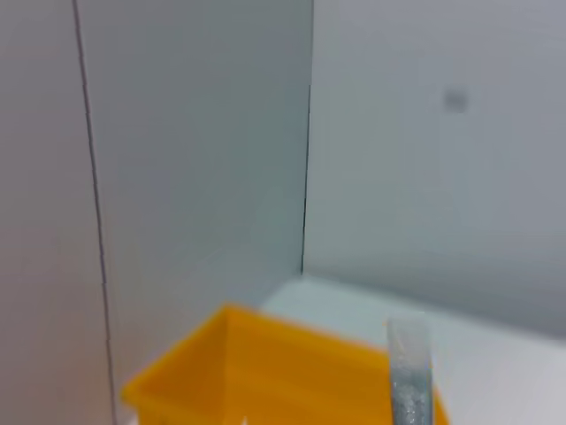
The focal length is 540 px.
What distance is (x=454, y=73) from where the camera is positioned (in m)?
0.724

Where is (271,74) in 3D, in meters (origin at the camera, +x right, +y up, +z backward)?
(-0.006, 0.176, -0.678)

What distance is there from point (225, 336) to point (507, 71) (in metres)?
0.501

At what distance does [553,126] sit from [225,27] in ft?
1.480

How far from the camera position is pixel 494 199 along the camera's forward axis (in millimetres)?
778

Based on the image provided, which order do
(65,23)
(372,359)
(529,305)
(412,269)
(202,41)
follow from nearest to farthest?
(65,23)
(372,359)
(202,41)
(529,305)
(412,269)

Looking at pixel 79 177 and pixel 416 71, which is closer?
pixel 79 177

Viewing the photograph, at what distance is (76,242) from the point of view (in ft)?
1.441

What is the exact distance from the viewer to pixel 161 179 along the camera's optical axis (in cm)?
51.8

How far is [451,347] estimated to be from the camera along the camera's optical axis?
0.553m

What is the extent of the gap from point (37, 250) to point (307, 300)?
0.408 meters

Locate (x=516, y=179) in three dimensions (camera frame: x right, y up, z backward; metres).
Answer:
(0.334, 0.050, -0.759)

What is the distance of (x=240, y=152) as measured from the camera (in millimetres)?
641

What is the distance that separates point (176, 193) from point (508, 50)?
46.5 centimetres

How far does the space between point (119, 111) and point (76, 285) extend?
0.149 meters

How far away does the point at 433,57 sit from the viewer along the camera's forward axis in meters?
0.722

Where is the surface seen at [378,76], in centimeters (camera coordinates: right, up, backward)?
(14.1, 19.2, -75.1)

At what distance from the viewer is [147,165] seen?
1.632ft

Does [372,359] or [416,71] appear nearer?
[372,359]

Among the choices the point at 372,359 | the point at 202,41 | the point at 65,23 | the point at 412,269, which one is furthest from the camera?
the point at 412,269

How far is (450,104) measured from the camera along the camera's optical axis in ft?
2.430

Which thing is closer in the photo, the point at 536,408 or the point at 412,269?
the point at 536,408

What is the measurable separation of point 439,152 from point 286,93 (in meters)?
0.235
